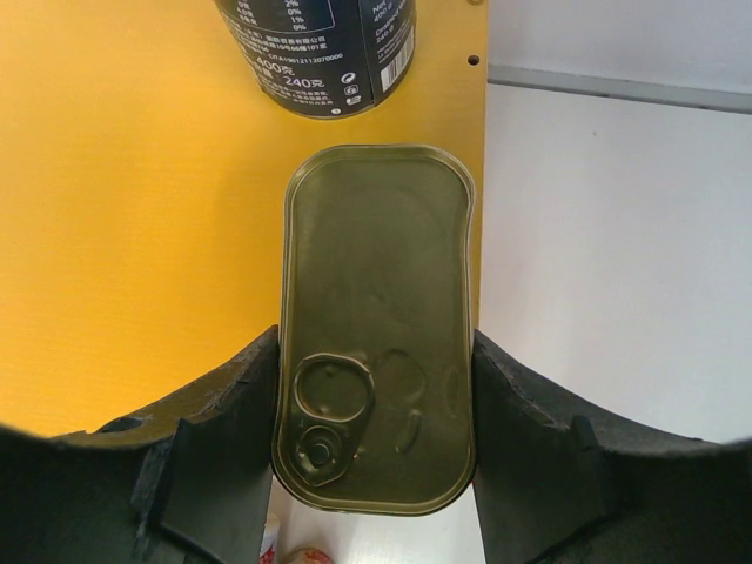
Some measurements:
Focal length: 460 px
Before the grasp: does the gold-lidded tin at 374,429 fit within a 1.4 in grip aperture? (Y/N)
N.
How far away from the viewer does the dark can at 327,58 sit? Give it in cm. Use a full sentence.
From the lens, the dark can at 327,58 is about 15.4 cm away.
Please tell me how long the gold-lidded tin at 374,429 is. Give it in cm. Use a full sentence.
The estimated length of the gold-lidded tin at 374,429 is 10.0 cm.
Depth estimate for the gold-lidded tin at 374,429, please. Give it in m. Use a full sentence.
The camera is separated from the gold-lidded tin at 374,429 by 0.121 m.
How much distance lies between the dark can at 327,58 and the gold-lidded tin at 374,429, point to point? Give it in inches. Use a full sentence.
A straight line from the dark can at 327,58 to the gold-lidded tin at 374,429 would be 4.7 in long.
